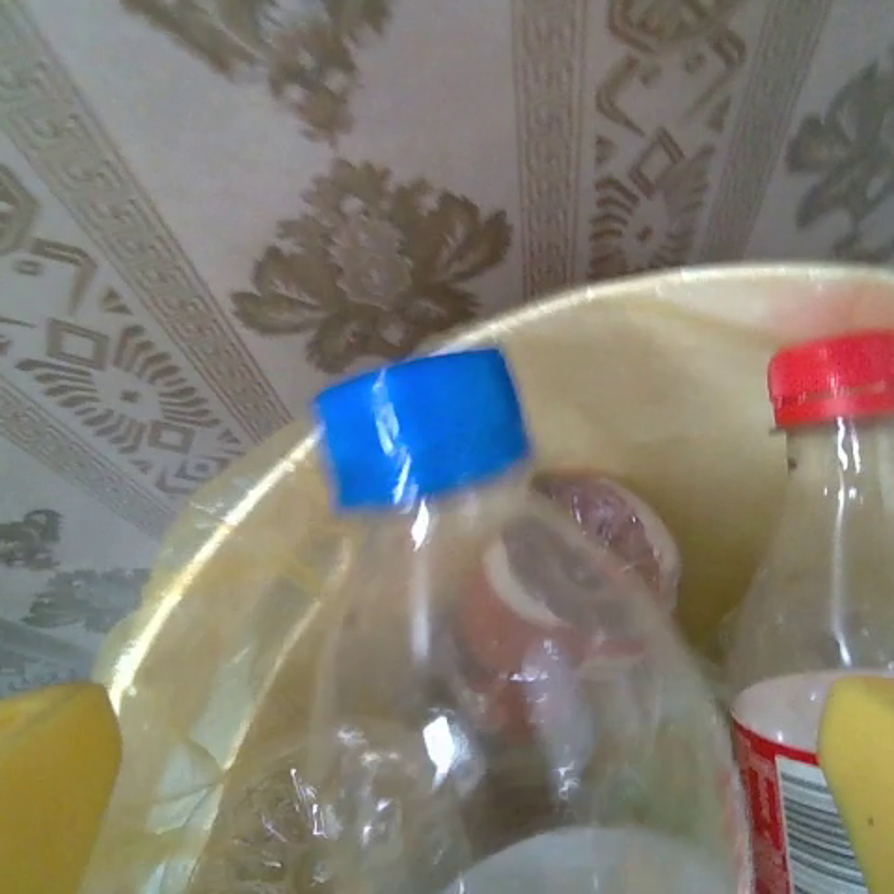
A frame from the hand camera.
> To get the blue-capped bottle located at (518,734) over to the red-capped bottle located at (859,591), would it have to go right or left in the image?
right
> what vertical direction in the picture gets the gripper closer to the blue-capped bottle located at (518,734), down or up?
down
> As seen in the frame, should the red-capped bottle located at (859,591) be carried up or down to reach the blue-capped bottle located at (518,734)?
down
